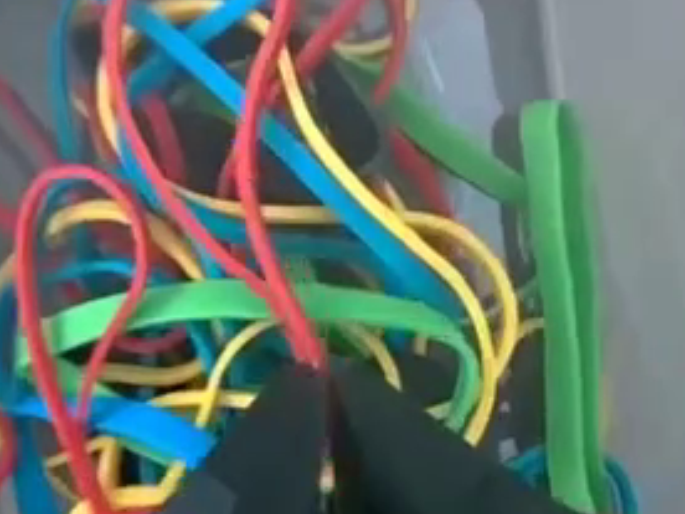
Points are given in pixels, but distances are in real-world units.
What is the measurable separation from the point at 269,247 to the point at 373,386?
3.0 cm

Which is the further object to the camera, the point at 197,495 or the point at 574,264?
the point at 574,264

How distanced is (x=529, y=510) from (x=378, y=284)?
0.064m

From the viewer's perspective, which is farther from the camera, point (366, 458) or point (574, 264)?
point (574, 264)

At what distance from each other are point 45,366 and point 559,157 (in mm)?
92

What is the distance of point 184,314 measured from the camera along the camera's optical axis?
4.68 inches

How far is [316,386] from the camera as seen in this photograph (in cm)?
9.3

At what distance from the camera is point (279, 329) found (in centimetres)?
12.2

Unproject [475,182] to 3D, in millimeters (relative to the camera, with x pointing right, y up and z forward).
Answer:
(24, 14, 152)

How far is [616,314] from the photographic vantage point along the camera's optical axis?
0.160m

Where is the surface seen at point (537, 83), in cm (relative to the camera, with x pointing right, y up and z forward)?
(3.6, 3.2, 15.7)

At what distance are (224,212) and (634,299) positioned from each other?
83mm

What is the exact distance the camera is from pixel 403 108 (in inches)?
5.85

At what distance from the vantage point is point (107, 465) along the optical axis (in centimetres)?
12.3

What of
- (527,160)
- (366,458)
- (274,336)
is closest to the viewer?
(366,458)

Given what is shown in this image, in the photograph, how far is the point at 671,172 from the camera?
157 millimetres

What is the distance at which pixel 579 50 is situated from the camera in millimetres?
156
